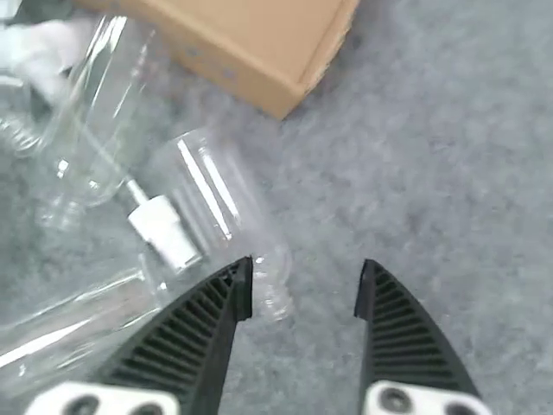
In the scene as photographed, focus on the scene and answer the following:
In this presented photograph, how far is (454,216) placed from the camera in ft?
0.851

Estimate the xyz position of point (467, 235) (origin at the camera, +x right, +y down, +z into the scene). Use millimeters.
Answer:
(122, 18, 260)

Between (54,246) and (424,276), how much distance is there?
0.220 metres

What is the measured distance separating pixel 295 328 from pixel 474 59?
21.9 cm

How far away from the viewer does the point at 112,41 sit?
8.74 inches

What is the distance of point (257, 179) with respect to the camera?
0.236 metres

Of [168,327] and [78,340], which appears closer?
[168,327]

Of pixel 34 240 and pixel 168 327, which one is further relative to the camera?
pixel 34 240

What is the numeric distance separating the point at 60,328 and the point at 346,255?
166 mm

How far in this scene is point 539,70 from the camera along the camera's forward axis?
28.1 centimetres

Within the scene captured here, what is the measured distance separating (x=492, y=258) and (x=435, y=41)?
5.99 inches

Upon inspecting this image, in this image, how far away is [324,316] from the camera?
0.238 meters

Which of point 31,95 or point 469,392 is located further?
point 31,95

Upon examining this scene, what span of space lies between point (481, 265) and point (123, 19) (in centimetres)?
26.7

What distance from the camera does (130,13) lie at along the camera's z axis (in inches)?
8.34

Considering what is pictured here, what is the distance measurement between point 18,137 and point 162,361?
18.7 centimetres

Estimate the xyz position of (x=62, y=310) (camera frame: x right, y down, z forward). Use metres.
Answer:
(-0.119, 0.055, 0.211)

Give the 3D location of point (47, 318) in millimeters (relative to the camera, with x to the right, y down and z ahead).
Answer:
(-127, 59, 209)

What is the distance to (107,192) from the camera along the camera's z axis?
8.63 inches

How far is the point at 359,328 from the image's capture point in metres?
0.241

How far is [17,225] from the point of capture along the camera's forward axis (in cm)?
21.0
